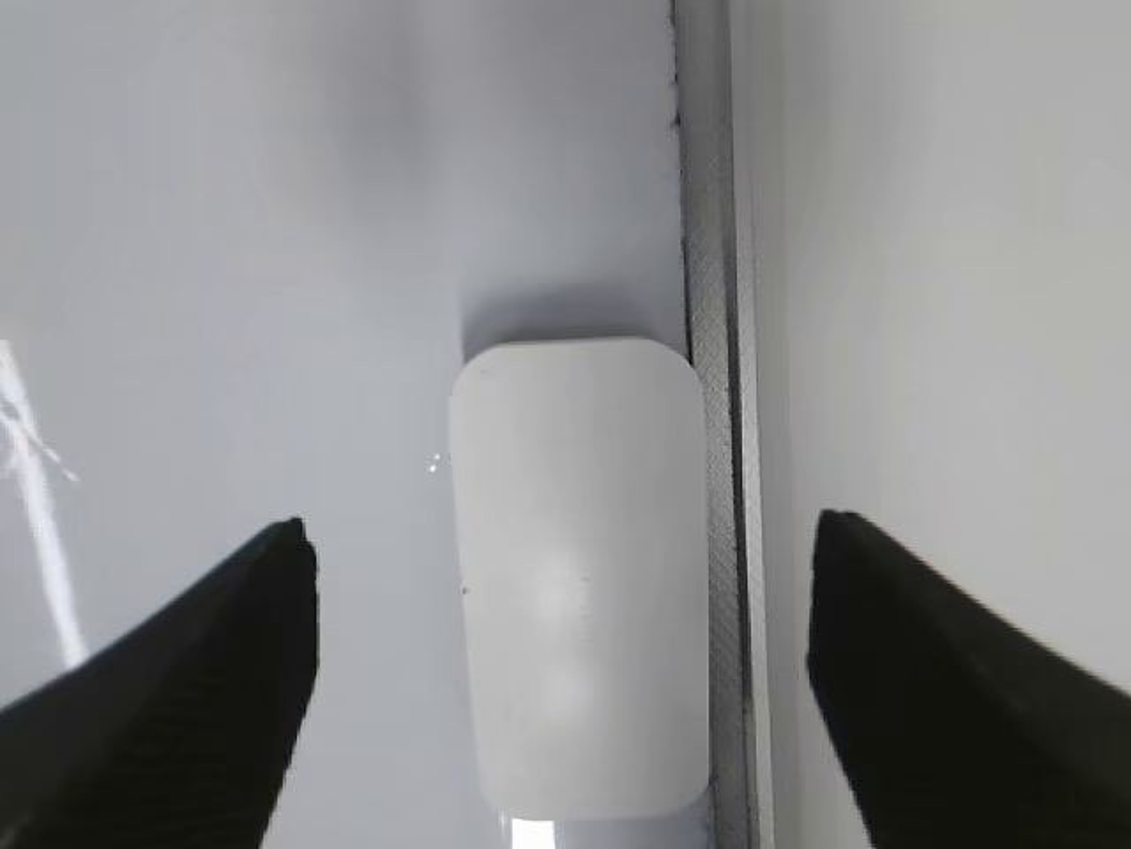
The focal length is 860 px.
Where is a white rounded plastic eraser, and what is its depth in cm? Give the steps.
Location: (578, 443)
Edges: (463, 583), (705, 576)
Apparent size = sqrt((705 - 463)**2 + (583 - 576)**2) = 242 px
Actual size ~ 6.2 cm
Distance = focal length * actual size / apparent size = 860 * 6.2 / 242 = 22.0 cm
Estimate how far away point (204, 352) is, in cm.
22.0
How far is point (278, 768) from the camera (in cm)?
10.6
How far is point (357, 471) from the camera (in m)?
0.230
